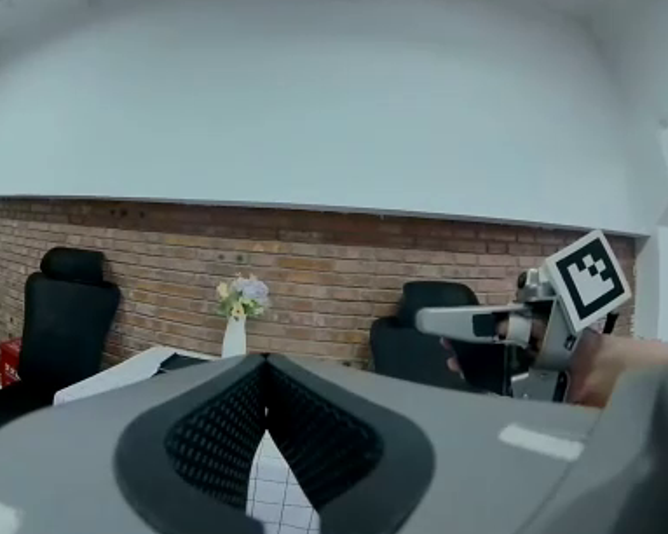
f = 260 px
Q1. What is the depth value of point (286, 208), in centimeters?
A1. Around 100.7 centimeters.

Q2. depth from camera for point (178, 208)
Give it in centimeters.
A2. Roughly 105.3 centimeters.

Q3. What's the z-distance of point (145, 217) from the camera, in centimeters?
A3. It's about 103.3 centimeters away.

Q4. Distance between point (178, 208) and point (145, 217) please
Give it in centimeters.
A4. approx 18.8 centimeters

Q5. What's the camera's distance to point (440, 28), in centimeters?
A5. Approximately 108.8 centimeters.

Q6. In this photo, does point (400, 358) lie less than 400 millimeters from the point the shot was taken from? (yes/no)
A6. No

